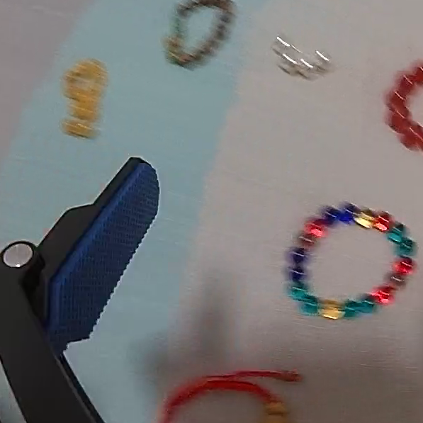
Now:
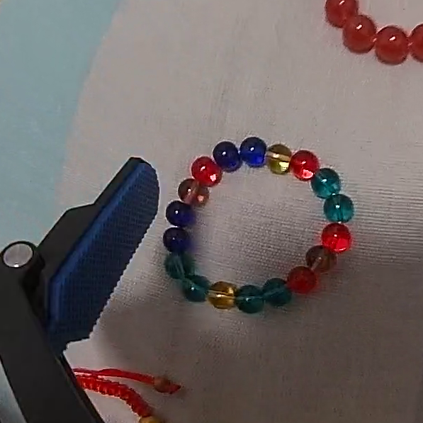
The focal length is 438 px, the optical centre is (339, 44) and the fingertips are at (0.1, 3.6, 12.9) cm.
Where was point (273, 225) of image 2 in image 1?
[363, 261]
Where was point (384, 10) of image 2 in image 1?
out of view
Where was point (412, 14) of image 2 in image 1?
out of view
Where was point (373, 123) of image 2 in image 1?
out of view
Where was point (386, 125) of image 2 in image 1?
out of view
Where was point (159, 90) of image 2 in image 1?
[272, 169]
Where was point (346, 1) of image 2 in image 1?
[400, 110]
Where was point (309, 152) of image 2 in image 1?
[385, 212]
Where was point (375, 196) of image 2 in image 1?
out of view
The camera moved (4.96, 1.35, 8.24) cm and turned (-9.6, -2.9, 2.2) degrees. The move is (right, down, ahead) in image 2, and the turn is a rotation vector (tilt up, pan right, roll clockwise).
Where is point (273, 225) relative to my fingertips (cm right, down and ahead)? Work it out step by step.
In image 1: (363, 261)
Lens distortion: noticeable, but triangulation still works here
Without the rotation = (363, 261) rotated by (9.6, 2.9, -2.2) degrees = (390, 175)
Shift in x = 390 - 273 = 117 px
Pixels from centre = 390 - 339 = 51 px
Depth = (focal length * move right - pixels from centre * move ahead) / shift = (438 * 4.96 - 51 * 8.24) / 117 = (2172.48 - 420.24) / 117 = 1752.24 / 117 = 15.0 cm
Right of the camera: about -2.4 cm
Down from the camera: about 6.7 cm
Offset = (right, down, depth) - fingertips = (-2.4, 6.7, 15.0) - (0.1, 3.6, 12.9) = (-2.5, 3.1, 2.1) cm
If I closed now, would that point be between the fingertips? no
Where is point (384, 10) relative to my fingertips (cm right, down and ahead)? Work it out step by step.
In image 1: out of view, so can't triangulate
Depth: about 18.3 cm
Right of the camera = (x - centre x) * depth / focal length = (384 - 339) * 18.3 / 438 = 1.9 cm
Down from the camera = (y - centre y) * depth / focal length = (10 - 44) * 18.3 / 438 = -1.4 cm
Offset = (right, down, depth) - fingertips = (1.9, -1.4, 18.3) - (0.1, 3.6, 12.9) = (1.8, -5.0, 5.4) cm
If I closed now, would that point be between the fingertips? no
